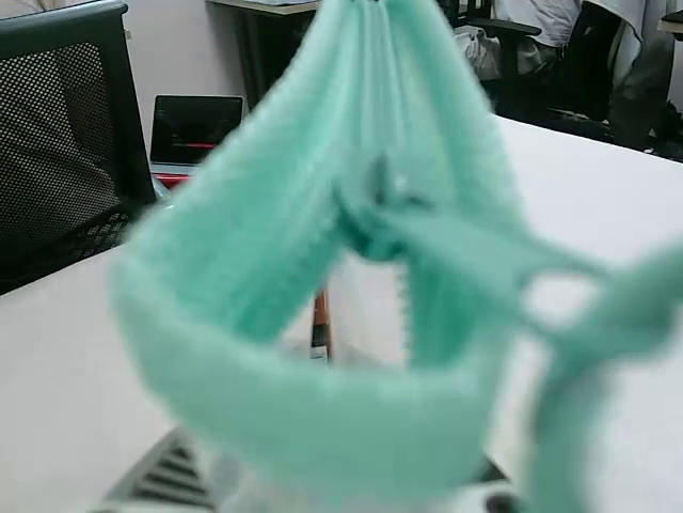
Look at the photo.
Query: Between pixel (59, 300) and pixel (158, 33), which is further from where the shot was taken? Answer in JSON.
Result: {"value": "pixel (158, 33)"}
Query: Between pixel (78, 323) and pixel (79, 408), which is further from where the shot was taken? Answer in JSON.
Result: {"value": "pixel (78, 323)"}
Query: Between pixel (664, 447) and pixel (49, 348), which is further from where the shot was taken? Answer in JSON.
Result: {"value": "pixel (49, 348)"}
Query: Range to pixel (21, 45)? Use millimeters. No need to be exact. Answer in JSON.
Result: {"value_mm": 451}
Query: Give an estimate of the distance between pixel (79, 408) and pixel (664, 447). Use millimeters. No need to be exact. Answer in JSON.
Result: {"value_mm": 326}
